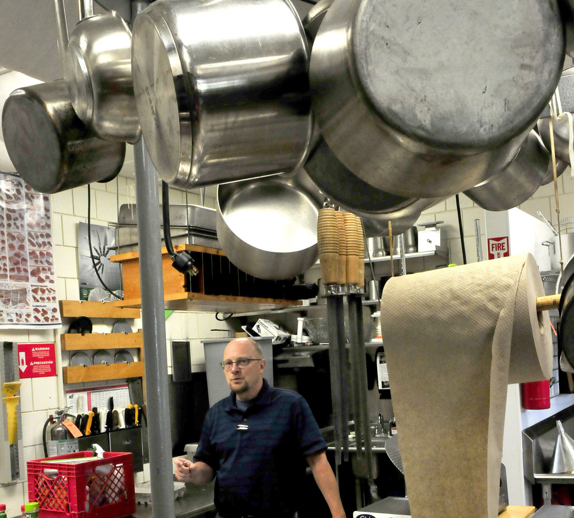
nearer to lens (the eyeglasses / the fire extinguisher at x=57, y=428): eyeglasses
distance the small hanging saucepan at x=103, y=76 to the fire extinguisher at x=57, y=428 (m): 3.30
Distance (the spot at x=253, y=382, the eyeglasses at x=238, y=362) (m): 0.11
larger camera distance the spot at x=247, y=351 or the small hanging saucepan at x=103, y=76: spot at x=247, y=351
distance from camera to the spot at x=487, y=321 (m): 1.35
the spot at x=253, y=382 z distance from camera (m): 3.13
Euclidean the spot at x=103, y=31–the spot at x=247, y=351 (m): 1.96
